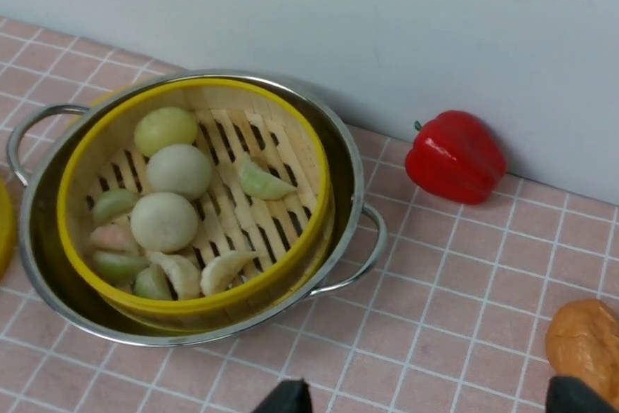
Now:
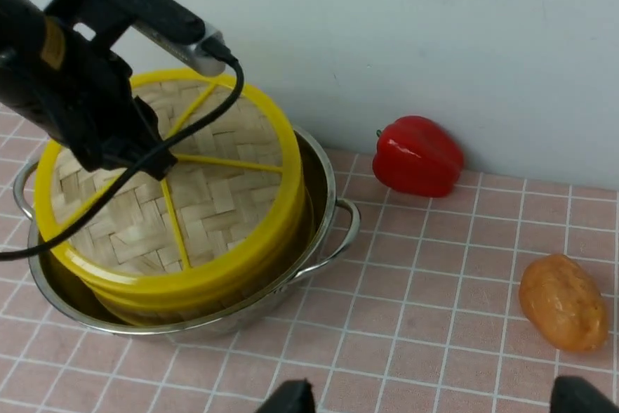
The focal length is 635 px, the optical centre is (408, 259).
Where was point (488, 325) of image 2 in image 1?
[507, 363]
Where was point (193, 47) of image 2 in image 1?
moved
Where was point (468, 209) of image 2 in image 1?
[501, 222]
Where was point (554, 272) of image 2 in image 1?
[589, 324]
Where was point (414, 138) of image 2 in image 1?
[455, 139]
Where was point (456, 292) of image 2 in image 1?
[477, 319]
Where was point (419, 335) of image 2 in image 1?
[432, 365]
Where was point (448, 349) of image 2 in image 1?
[461, 385]
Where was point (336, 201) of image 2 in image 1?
[362, 209]
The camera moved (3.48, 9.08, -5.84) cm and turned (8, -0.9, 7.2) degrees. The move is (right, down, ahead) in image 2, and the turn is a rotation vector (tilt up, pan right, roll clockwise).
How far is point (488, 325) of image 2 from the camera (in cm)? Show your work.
Same point in image 1: (507, 363)
Lens distortion: small
Without the rotation = (507, 363) rotated by (-8, 0.9, -7.2) degrees = (539, 442)
Parallax in y = 442 - 325 = 117 px
Pixels from centre = 442 - 259 = 183 px
Depth = (focal length · move down - pixels from centre · move ahead) / parallax = (635 · 9.08 - 183 · (-5.84)) / 117 = (5765.8 - (-1068.72)) / 117 = 6834.52 / 117 = 58.4 cm
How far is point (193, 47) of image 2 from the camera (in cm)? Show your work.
Same point in image 1: it moved, so can't triangulate
Estimated depth ≈ 44.9 cm
